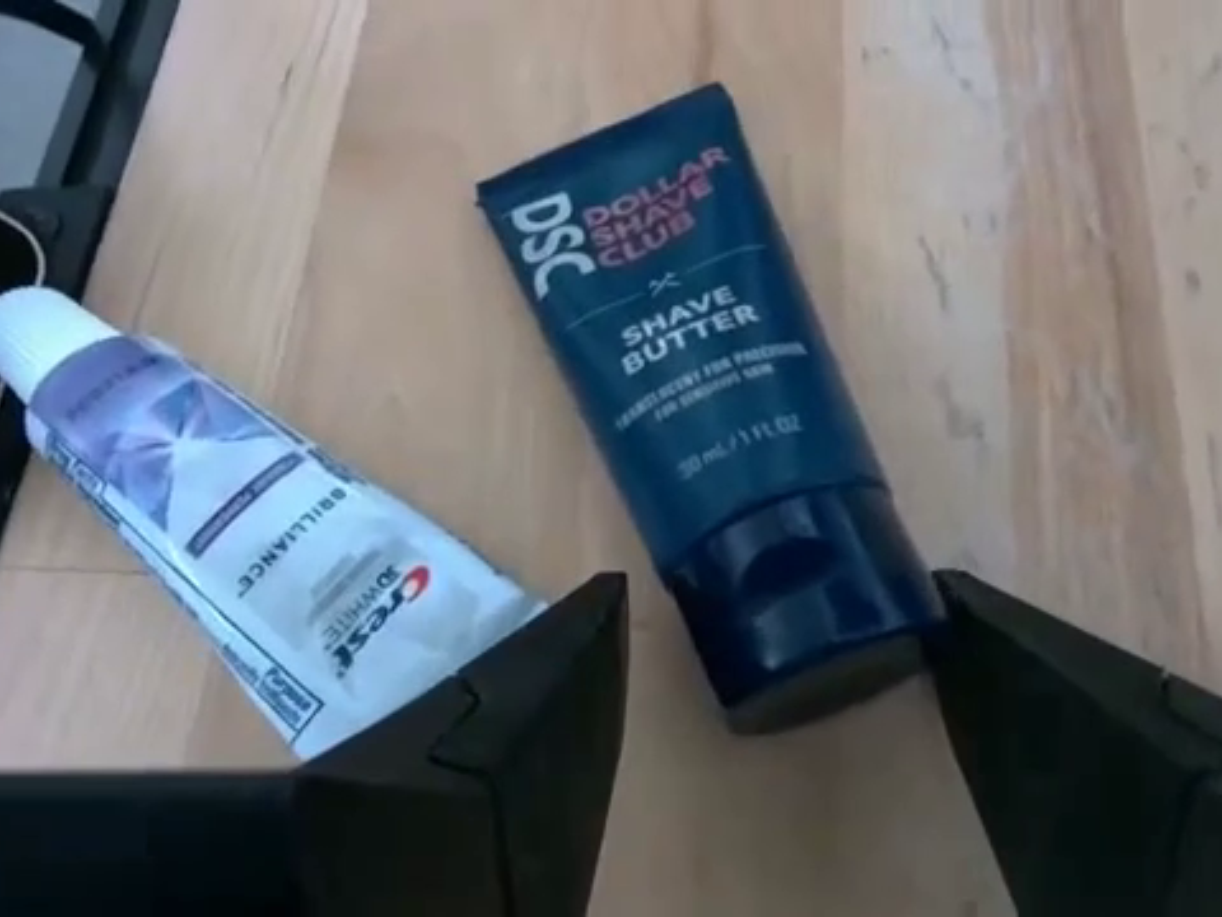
Were the dark blue shave-butter tube at 691,357 and the white toothpaste tube at 260,551 swapped, would the camera then see the dark blue shave-butter tube at 691,357 to the left or right of the white toothpaste tube at 260,551?
Left.
Someone behind the camera has a finger on the dark blue shave-butter tube at 691,357. Should I tell them to slide it left or right to reach the white toothpaste tube at 260,551?
Left.
